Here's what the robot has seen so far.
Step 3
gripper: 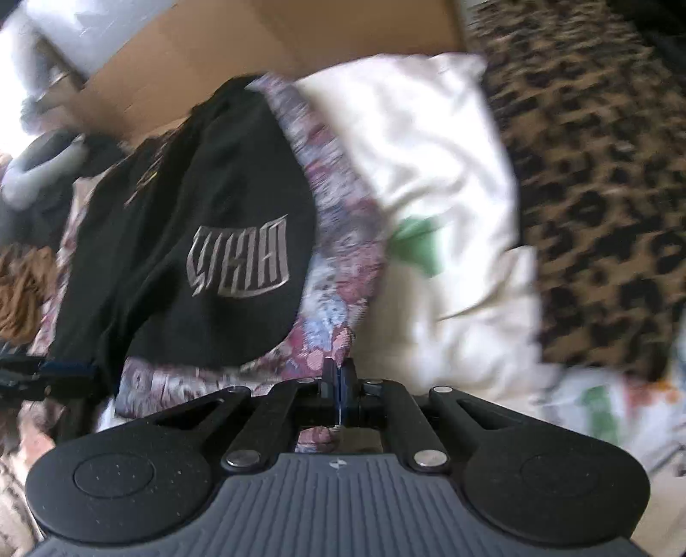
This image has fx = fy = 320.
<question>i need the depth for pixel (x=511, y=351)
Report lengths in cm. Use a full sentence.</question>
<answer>Pixel (x=511, y=351) is at a depth of 15.2 cm.</answer>
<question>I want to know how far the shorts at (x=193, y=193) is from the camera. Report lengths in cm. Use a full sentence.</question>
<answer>Seen from the camera, the shorts at (x=193, y=193) lie at a depth of 32.0 cm.</answer>
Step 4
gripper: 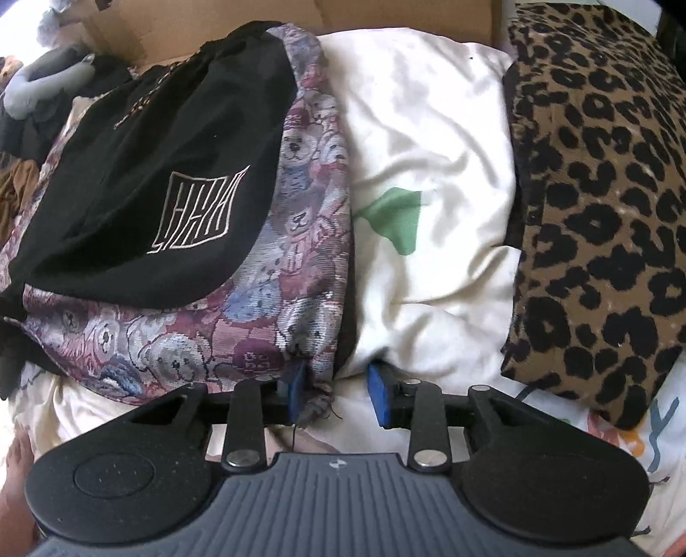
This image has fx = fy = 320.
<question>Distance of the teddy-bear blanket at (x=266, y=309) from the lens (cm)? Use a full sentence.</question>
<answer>The photo places the teddy-bear blanket at (x=266, y=309) at a depth of 16.2 cm.</answer>
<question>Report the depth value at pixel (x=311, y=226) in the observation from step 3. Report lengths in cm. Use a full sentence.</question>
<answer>The depth of pixel (x=311, y=226) in the observation from step 3 is 24.1 cm.</answer>
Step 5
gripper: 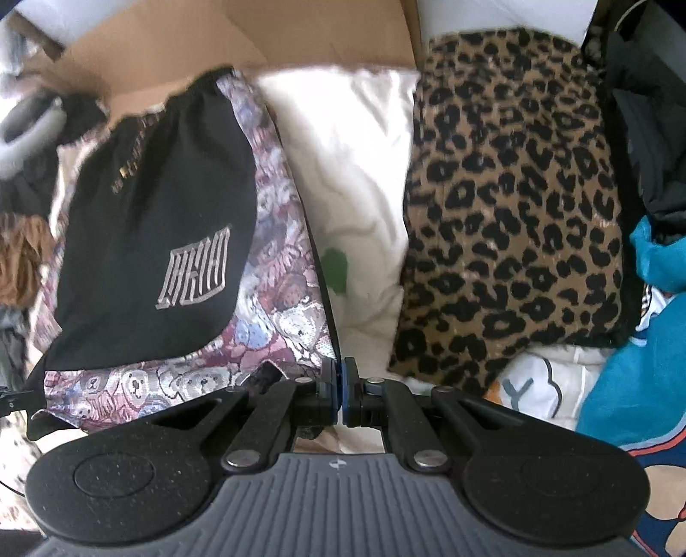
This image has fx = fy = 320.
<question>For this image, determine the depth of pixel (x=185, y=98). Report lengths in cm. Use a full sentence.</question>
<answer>In this image, the depth of pixel (x=185, y=98) is roughly 38.4 cm.</answer>
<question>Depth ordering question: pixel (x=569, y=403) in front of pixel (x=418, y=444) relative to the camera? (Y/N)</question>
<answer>N</answer>
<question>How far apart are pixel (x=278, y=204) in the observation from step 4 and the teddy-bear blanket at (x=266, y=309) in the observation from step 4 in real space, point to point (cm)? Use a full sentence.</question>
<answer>The estimated distance from the teddy-bear blanket at (x=266, y=309) in the observation from step 4 to pixel (x=278, y=204) in the observation from step 4 is 7.2 cm.</answer>
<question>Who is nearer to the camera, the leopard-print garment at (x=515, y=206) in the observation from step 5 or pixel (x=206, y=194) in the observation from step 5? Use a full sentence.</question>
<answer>Of the leopard-print garment at (x=515, y=206) in the observation from step 5 and pixel (x=206, y=194) in the observation from step 5, the shallower in depth is the leopard-print garment at (x=515, y=206) in the observation from step 5.</answer>
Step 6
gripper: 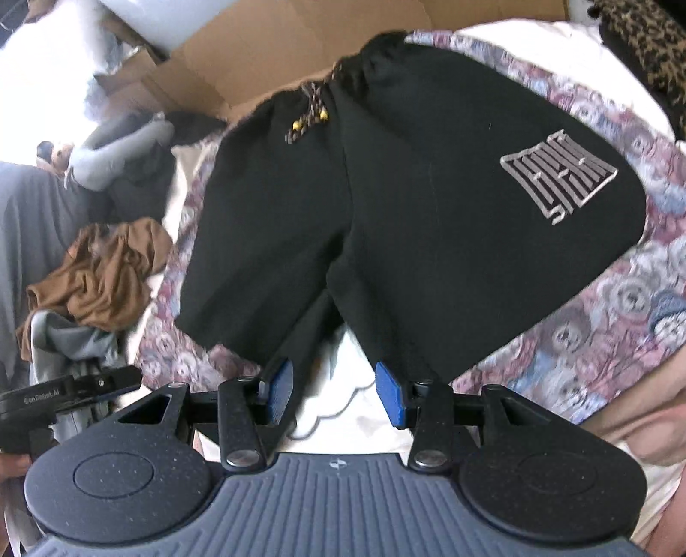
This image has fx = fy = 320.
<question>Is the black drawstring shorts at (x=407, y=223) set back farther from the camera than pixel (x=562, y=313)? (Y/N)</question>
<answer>Y</answer>
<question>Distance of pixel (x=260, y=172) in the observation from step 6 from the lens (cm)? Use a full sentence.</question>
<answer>By my estimate, pixel (x=260, y=172) in the observation from step 6 is 40.1 cm from the camera.</answer>
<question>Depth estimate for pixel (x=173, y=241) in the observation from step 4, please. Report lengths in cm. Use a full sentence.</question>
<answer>Pixel (x=173, y=241) in the observation from step 4 appears at a camera distance of 20.3 cm.</answer>
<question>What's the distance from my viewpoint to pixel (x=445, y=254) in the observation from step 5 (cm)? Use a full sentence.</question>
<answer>Relative to the camera, pixel (x=445, y=254) in the observation from step 5 sits at a depth of 24.0 cm.</answer>
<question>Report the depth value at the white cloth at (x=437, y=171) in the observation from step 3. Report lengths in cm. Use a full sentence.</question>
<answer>Relative to the camera, the white cloth at (x=437, y=171) in the observation from step 3 sits at a depth of 22.1 cm.</answer>
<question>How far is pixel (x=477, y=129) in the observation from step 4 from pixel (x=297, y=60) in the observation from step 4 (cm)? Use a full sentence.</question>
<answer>As the crow flies, pixel (x=477, y=129) in the observation from step 4 to pixel (x=297, y=60) in the observation from step 4 is 19.9 cm.</answer>
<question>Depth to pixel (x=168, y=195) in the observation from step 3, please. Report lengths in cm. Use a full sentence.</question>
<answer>The z-distance from the camera to pixel (x=168, y=195) in the observation from step 3 is 33.3 cm.</answer>
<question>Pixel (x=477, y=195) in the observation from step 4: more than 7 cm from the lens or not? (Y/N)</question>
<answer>Y</answer>
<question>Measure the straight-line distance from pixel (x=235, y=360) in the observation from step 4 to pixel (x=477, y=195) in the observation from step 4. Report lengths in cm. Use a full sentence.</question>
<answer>Pixel (x=235, y=360) in the observation from step 4 and pixel (x=477, y=195) in the observation from step 4 are 16.4 cm apart.</answer>
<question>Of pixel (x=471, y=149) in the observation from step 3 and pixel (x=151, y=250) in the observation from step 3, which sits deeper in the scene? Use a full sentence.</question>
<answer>Of pixel (x=471, y=149) in the observation from step 3 and pixel (x=151, y=250) in the observation from step 3, the one with the larger depth is pixel (x=151, y=250) in the observation from step 3.</answer>
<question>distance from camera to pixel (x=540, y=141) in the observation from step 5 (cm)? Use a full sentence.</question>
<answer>The estimated depth of pixel (x=540, y=141) in the observation from step 5 from the camera is 20.4 cm.</answer>
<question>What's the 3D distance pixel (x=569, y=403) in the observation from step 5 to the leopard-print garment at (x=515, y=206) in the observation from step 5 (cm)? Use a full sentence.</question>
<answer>The straight-line distance between pixel (x=569, y=403) in the observation from step 5 and the leopard-print garment at (x=515, y=206) in the observation from step 5 is 19.3 cm.</answer>
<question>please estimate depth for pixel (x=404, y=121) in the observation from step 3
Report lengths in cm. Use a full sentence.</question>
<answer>From where the picture was taken, pixel (x=404, y=121) in the observation from step 3 is about 26.0 cm away.</answer>
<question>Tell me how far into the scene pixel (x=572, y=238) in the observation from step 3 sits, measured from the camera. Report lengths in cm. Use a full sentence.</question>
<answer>From where the picture was taken, pixel (x=572, y=238) in the observation from step 3 is about 13.9 cm away.</answer>
